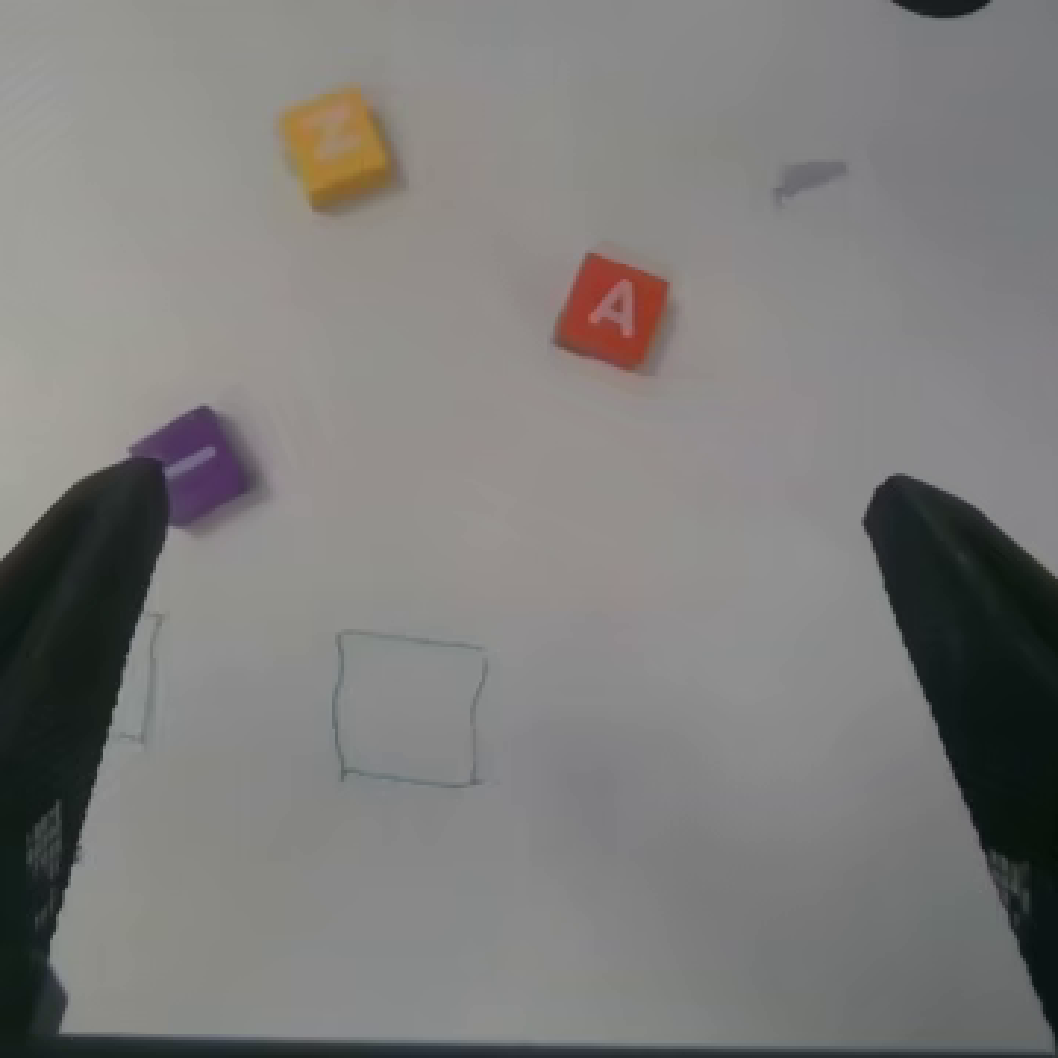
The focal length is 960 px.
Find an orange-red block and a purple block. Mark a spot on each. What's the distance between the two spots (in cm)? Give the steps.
Orange-red block: at (615, 304), depth ≈ 31.9 cm
Purple block: at (192, 445), depth ≈ 31.0 cm
Difference in the image plane ≈ 14.7 cm
Depth difference = 31.9 - 31.0 = 0.9 cm
Total distance = √(difference in the image plane² + depth difference²) = √(14.7² + 0.9²) = 14.7 cm
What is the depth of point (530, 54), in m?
0.338
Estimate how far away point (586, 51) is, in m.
0.339
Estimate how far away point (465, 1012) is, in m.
0.319
